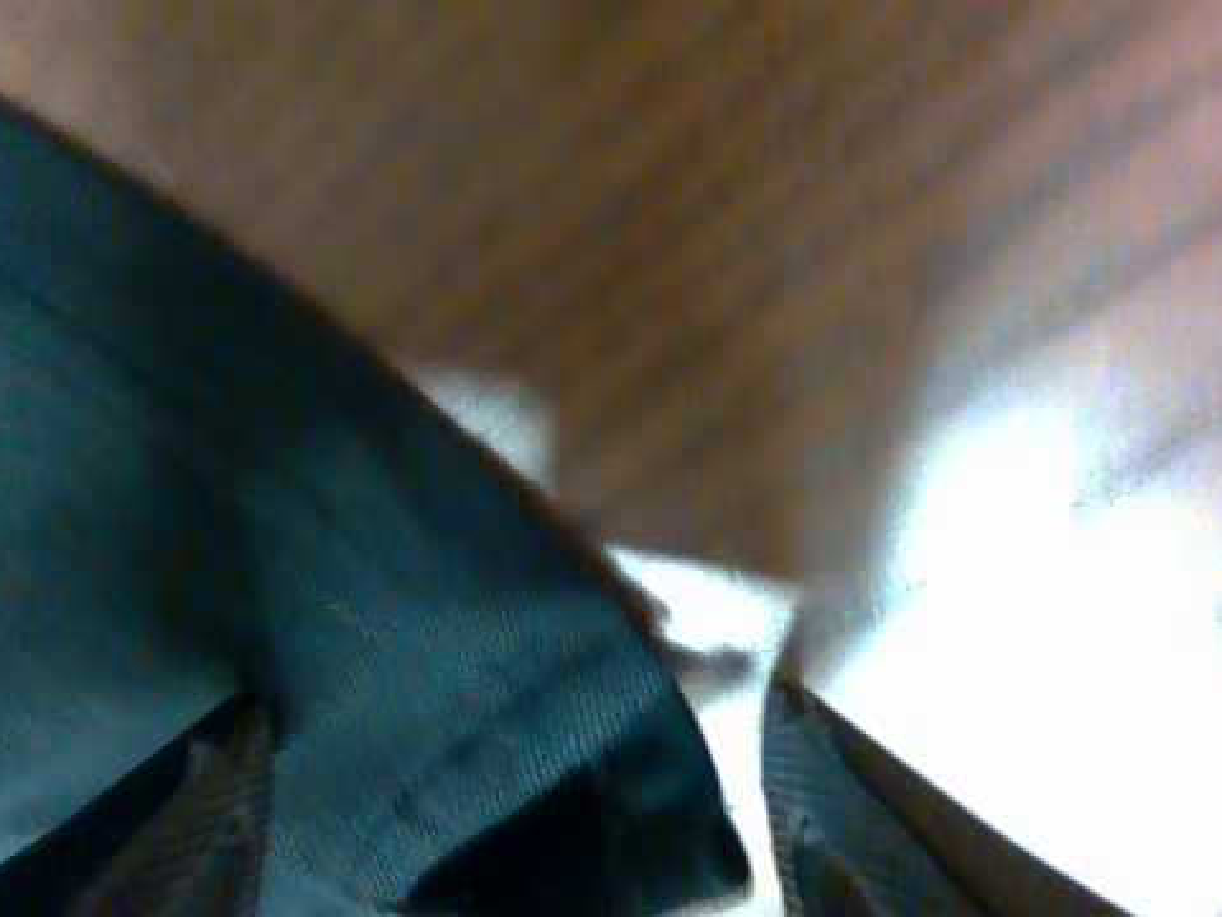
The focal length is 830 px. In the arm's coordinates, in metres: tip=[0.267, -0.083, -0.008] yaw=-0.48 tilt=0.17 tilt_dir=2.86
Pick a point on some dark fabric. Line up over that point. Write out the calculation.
Dark fabric: at (92, 505)
Spot straight below the gripper: (510, 757)
Gap right in the image ~ -0.044 m
Gap up in the image ~ 0.029 m
Image right, in the arm's axes = (cos(yaw), sin(yaw)) = (cos(-0.48), sin(-0.48)) = (0.887, -0.462)
Image up, in the arm's axes = (-sin(yaw), cos(yaw)) = (0.462, 0.887)
Move = gap right * image right + gap up * image up = -0.044 * (0.887, -0.462) + 0.029 * (0.462, 0.887) = (-0.026, 0.046) m
New position = tip + move = (0.267, -0.083) + (-0.026, 0.046) = (0.241, -0.037) m
Length of the move = sqrt((-0.026)**2 + 0.046**2) = 0.053 m
Lined up before moving (within 0.02 m)? 0.053 >= 0.02, so no
